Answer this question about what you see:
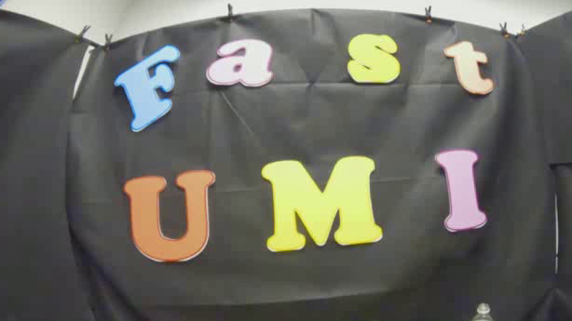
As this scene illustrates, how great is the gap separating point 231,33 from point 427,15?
79.5cm

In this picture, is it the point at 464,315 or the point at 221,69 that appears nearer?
the point at 464,315

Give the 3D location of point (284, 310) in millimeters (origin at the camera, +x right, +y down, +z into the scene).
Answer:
(-24, 499, 785)

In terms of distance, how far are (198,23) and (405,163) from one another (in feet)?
3.468

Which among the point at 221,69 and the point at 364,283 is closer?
the point at 364,283

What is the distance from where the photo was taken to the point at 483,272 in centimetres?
77.9

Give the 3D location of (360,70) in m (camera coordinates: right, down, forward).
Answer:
(0.238, -0.374, 0.996)

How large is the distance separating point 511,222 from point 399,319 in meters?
0.561

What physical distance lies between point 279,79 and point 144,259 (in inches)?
31.59

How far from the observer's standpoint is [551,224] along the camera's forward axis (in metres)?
0.757

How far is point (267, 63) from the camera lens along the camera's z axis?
102.6cm

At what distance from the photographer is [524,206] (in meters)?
0.804

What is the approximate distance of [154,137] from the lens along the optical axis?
0.975m

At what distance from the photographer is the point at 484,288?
758mm

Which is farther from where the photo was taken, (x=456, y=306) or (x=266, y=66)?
(x=266, y=66)

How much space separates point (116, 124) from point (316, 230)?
863 mm

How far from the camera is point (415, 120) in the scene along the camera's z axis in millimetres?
943

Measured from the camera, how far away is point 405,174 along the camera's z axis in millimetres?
898

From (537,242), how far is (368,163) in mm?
717

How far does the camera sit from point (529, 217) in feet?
2.583

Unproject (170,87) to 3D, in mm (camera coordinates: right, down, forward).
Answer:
(-435, -321, 1023)
